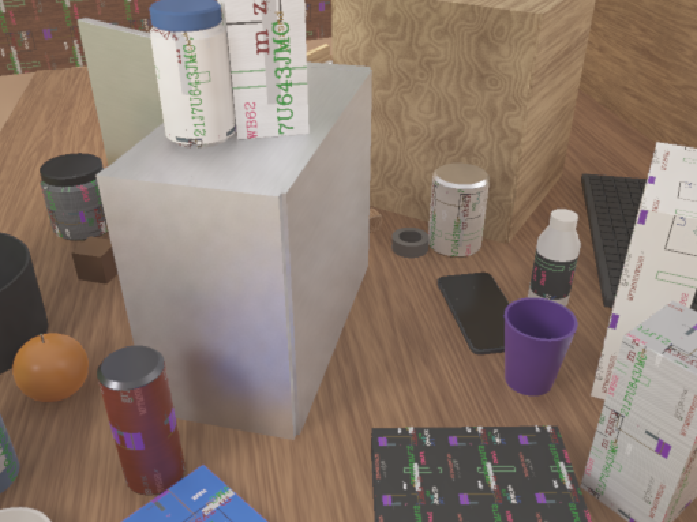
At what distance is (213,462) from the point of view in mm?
639

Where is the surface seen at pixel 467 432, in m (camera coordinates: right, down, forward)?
(0.108, 0.157, 0.626)

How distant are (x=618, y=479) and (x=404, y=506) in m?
0.183

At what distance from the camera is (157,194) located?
54.6 centimetres

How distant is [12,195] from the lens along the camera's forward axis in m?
1.091

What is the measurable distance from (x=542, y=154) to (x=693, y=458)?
558 millimetres

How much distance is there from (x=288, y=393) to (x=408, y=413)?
0.444 ft

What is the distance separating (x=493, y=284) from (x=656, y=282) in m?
0.268

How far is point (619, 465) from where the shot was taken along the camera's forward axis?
0.569m

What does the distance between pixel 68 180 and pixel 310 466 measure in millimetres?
534

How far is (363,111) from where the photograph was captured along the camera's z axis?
0.763 meters

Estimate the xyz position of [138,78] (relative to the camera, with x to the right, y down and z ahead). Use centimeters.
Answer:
(-28.4, -24.7, 94.2)

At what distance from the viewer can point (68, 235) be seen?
96.4 cm

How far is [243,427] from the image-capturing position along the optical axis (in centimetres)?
67.0

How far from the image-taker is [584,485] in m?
0.610

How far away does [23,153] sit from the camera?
4.026 ft

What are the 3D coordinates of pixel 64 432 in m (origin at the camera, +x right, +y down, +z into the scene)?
(-0.277, 0.168, 0.670)

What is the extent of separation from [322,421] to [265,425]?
58 millimetres
